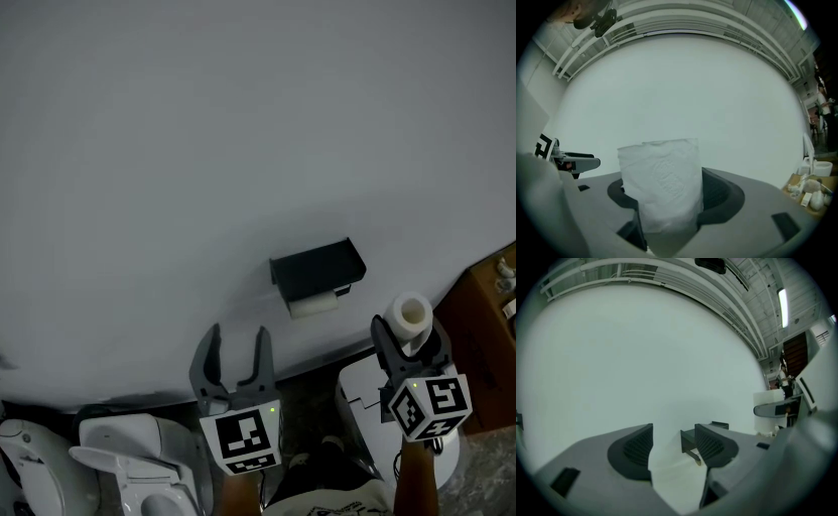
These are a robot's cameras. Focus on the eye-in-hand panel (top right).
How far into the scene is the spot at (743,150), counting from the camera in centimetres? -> around 30.5 cm
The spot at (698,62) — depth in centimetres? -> around 44.6 cm
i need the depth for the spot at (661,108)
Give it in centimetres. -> around 34.9 cm
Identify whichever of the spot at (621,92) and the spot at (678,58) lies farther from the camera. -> the spot at (678,58)
